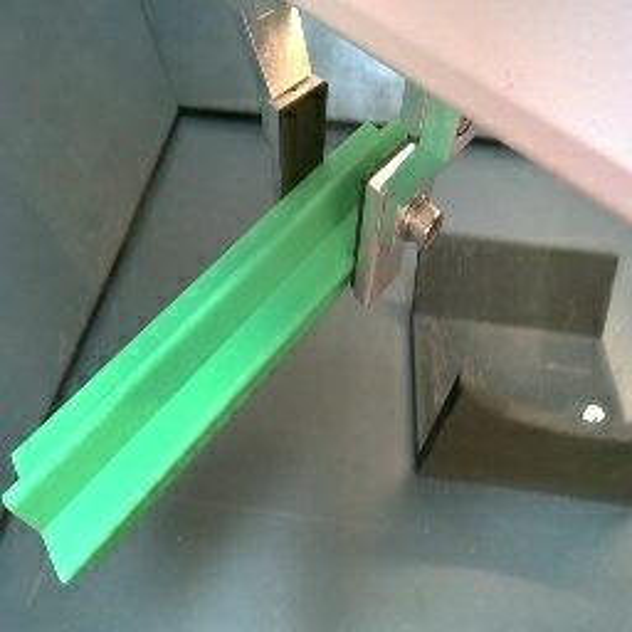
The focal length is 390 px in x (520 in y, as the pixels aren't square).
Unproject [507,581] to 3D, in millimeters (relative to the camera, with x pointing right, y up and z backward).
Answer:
(97, -97, -188)

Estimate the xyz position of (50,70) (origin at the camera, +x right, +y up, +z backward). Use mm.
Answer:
(-174, 126, -259)

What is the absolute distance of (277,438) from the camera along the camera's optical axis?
219mm

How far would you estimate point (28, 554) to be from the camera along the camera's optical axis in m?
0.191

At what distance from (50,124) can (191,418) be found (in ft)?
0.709

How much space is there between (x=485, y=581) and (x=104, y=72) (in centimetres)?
35.4

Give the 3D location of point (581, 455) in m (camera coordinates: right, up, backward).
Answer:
(0.123, -0.046, -0.173)

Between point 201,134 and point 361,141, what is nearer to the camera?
point 361,141

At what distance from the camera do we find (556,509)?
20.3 cm

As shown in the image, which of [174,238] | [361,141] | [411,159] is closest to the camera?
[411,159]

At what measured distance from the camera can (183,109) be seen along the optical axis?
352 millimetres

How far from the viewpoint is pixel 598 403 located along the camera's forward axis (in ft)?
0.728

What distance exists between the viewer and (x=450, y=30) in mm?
62

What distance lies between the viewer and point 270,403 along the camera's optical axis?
229 mm

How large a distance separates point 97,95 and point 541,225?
1.127 ft

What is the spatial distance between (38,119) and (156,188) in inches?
3.33

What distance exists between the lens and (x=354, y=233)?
0.156 meters

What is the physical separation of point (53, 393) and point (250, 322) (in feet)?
0.498

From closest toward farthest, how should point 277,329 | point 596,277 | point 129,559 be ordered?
point 277,329
point 129,559
point 596,277

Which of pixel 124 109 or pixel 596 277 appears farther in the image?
pixel 124 109

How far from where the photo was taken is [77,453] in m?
0.114

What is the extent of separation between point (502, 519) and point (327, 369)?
113 mm

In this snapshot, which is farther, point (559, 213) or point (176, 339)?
point (559, 213)
